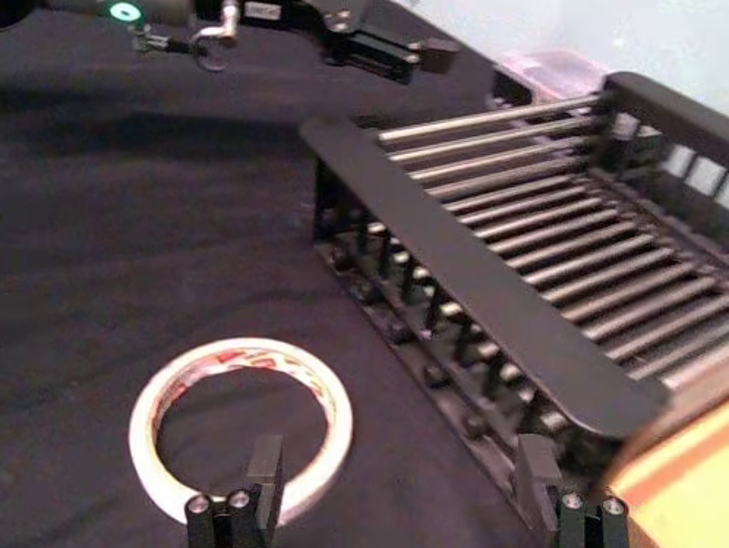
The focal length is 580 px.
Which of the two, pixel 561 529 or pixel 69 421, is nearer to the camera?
pixel 561 529

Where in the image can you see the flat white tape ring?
[242, 422]

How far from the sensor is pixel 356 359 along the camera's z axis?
29.3cm

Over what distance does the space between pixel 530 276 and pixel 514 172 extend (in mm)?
100

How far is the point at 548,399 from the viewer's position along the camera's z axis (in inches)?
6.94

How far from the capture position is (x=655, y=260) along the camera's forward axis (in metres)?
0.364

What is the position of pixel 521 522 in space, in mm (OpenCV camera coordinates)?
(65, 102, 233)

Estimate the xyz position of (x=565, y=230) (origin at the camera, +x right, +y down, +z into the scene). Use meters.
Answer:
(0.133, -0.029, 0.378)

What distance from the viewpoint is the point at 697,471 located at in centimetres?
25.6

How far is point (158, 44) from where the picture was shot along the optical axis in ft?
1.234

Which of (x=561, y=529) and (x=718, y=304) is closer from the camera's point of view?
(x=561, y=529)

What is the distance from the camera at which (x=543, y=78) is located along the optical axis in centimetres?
49.9

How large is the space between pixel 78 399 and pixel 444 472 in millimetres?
166

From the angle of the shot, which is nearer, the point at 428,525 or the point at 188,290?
the point at 428,525

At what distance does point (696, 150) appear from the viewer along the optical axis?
0.359 meters

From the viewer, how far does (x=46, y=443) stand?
0.243 m

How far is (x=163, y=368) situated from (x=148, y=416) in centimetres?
3.4

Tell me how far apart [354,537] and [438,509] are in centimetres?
3.6
